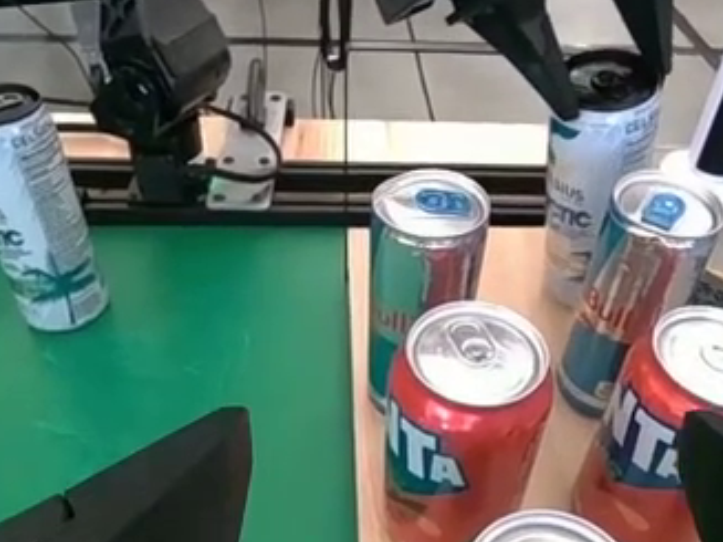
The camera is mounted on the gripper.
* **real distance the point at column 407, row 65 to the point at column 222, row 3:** 973 mm
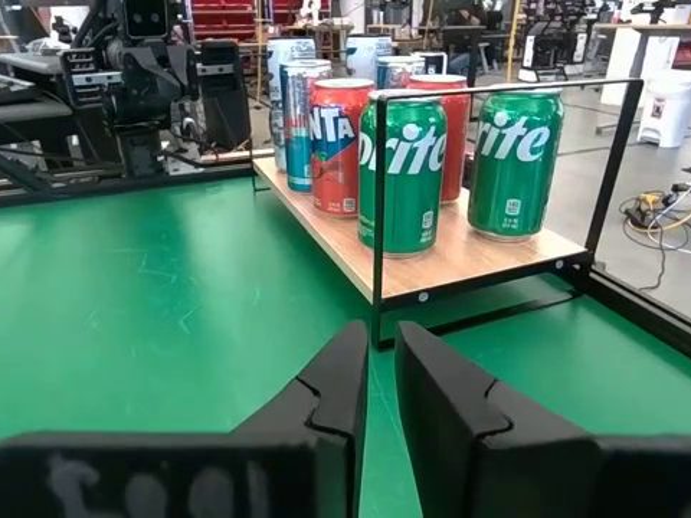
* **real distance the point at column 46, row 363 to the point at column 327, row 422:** 352 mm
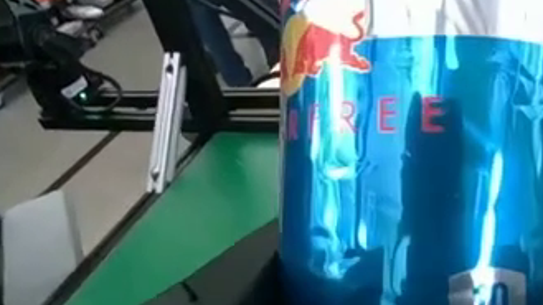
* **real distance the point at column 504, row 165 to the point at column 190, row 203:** 501 mm
